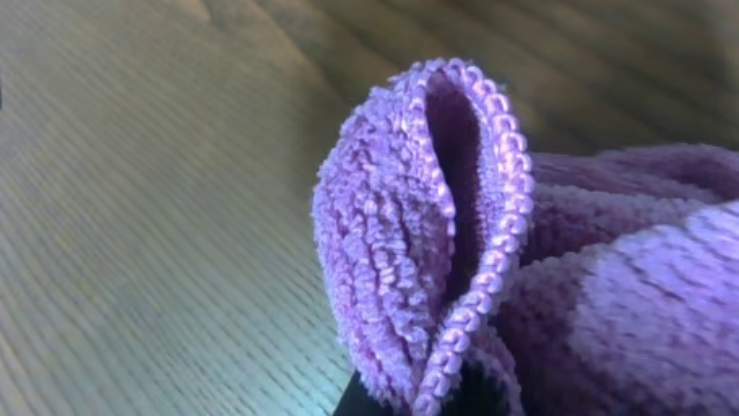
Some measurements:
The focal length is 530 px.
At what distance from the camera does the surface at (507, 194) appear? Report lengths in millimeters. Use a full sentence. Relative to the camera, the surface at (507, 194) sits at a depth of 86 mm.
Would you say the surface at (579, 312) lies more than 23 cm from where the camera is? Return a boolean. False
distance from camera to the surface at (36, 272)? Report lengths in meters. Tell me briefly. The surface at (36, 272) is at a depth of 0.240 m.
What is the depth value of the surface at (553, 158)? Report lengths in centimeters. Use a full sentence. Measured from the camera, the surface at (553, 158) is 14.7 cm away.
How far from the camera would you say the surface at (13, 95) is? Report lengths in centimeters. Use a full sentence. Relative to the camera, the surface at (13, 95) sits at a depth of 27.2 cm.
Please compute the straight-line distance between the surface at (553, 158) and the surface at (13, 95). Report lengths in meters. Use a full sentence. In the real scene, the surface at (553, 158) and the surface at (13, 95) are separated by 0.266 m, point to point.
